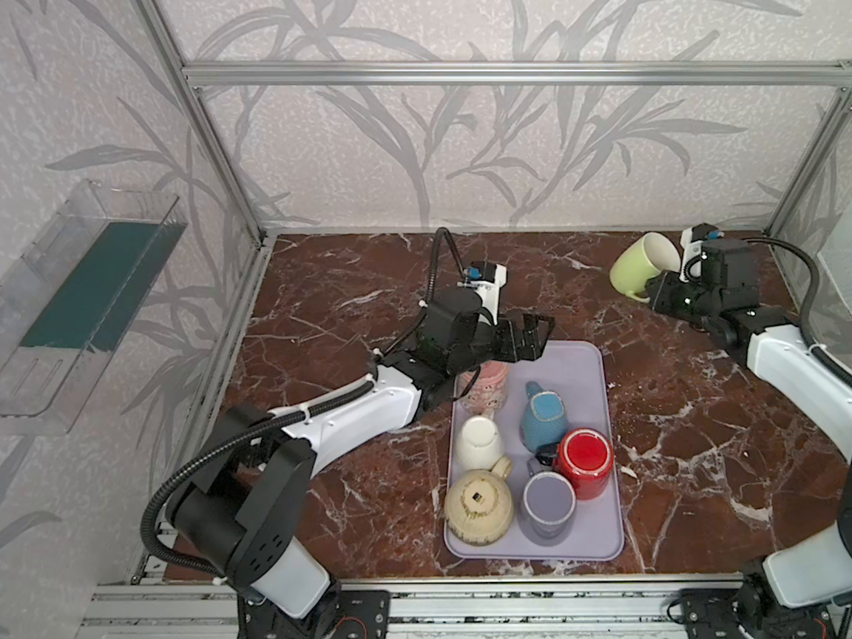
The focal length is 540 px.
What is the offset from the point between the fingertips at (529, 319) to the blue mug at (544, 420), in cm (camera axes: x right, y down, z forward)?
2.2, 15.2, -3.0
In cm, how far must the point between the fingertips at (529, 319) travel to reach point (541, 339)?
7.3
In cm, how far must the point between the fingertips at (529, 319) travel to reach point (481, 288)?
12.4
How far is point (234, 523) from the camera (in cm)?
44.9
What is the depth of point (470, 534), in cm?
76.4
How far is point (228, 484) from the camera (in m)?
0.476
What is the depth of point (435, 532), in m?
0.831
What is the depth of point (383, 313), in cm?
109.9
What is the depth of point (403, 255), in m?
1.208
